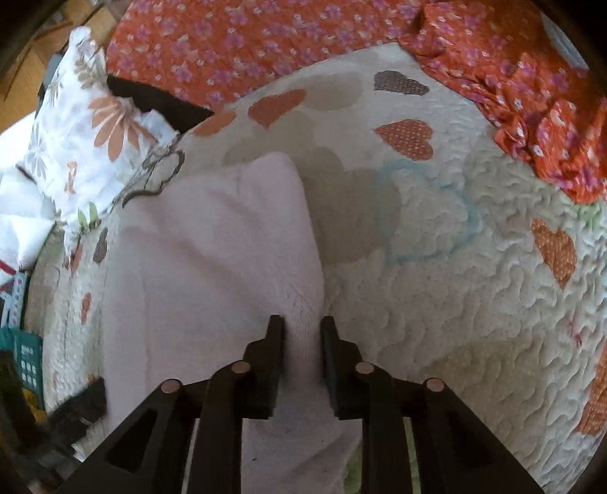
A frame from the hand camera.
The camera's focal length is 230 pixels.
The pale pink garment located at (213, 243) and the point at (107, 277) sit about 25.7 cm from each other.
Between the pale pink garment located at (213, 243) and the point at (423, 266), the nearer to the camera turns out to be the point at (423, 266).
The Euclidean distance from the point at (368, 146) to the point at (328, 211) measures 7.9 cm.
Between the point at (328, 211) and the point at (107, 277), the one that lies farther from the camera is the point at (107, 277).
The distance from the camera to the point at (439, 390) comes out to 6.2 cm.
